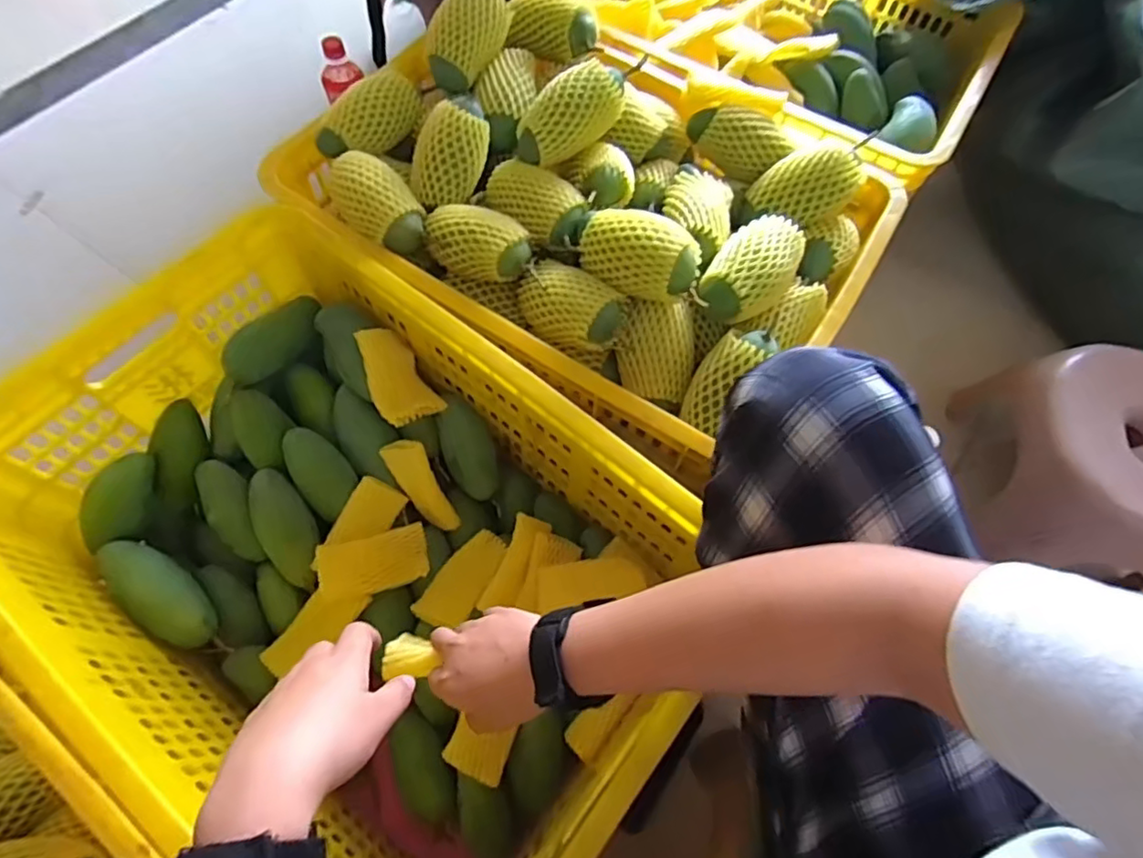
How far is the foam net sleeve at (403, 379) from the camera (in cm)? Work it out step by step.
Endpoints: (360, 330), (421, 419)
Real span ~ 11.2 cm
Apparent span = sqrt((421 - 360)**2 + (419 - 330)**2) = 108 px
Focal length ~ 600 px
Depth = focal length * real span / apparent span = 600 * 11.2 / 108 = 62.2 cm
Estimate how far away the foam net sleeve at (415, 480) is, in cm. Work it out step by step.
Endpoints: (399, 440), (445, 531)
Real span ~ 11.0 cm
Apparent span = sqrt((445 - 399)**2 + (531 - 440)**2) = 102 px
Depth = focal length * real span / apparent span = 600 * 11.0 / 102 = 64.7 cm
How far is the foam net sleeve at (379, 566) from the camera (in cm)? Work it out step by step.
Endpoints: (317, 577), (427, 551)
Real span ~ 11.7 cm
Apparent span = sqrt((427 - 317)**2 + (577 - 551)**2) = 113 px
Depth = focal length * real span / apparent span = 600 * 11.7 / 113 = 62.1 cm
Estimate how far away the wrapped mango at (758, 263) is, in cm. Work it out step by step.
Endpoints: (792, 220), (711, 319)
Real span ~ 12.3 cm
Apparent span = sqrt((792 - 711)**2 + (319 - 220)**2) = 128 px
Depth = focal length * real span / apparent span = 600 * 12.3 / 128 = 57.7 cm
